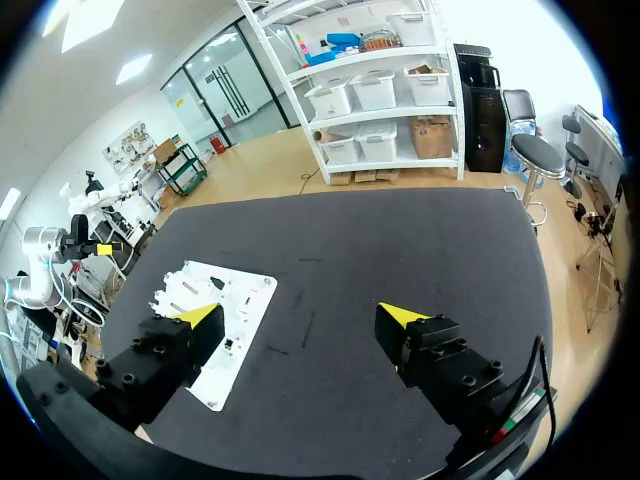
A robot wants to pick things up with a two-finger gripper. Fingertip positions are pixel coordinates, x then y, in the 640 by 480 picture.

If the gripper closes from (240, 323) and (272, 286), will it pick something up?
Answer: Yes

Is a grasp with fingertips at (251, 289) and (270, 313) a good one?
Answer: Yes

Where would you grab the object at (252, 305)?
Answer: [[253, 327], [261, 287]]

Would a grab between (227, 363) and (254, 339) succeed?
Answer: Yes

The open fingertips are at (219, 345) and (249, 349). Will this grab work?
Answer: Yes

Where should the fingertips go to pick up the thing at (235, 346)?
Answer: [[232, 358], [239, 333]]

